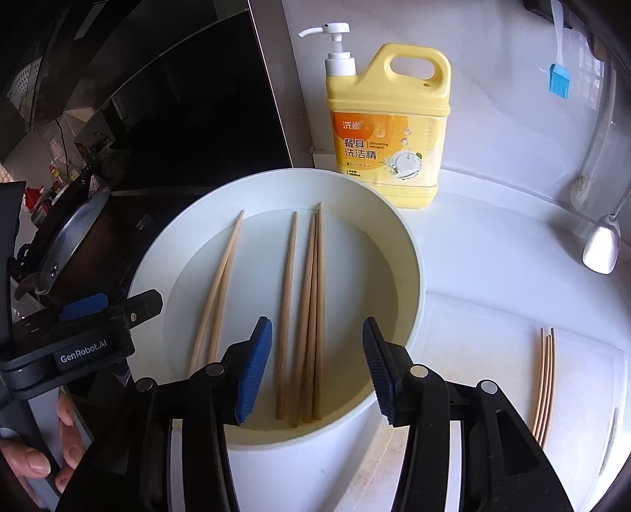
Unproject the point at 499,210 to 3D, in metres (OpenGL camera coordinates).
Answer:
(0.285, 0.091, -0.293)

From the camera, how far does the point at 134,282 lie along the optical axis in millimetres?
209

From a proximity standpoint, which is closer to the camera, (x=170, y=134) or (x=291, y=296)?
(x=291, y=296)

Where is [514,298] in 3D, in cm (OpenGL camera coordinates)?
(23.0, -3.4, -21.2)

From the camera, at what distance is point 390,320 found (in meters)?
0.209

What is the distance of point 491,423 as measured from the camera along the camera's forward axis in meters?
0.046

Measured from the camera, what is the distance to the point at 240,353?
0.280ft

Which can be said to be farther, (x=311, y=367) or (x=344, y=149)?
(x=344, y=149)

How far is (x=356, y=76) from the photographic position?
195 mm

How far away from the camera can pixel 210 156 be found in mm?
352

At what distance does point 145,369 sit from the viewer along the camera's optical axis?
0.547 ft

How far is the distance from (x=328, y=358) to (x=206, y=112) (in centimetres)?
36.3

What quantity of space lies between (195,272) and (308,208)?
16.5 cm

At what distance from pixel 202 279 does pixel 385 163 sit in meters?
0.257

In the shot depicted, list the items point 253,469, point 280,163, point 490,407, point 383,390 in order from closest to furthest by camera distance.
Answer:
point 490,407 → point 383,390 → point 253,469 → point 280,163

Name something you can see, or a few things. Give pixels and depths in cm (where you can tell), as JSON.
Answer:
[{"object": "white round plate", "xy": [406, 252], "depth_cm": 19.7}, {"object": "white spoon", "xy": [602, 244]}, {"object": "yellow dish soap bottle", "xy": [389, 130], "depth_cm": 22.4}]

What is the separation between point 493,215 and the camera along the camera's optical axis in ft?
0.951

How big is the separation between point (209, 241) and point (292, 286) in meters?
0.145
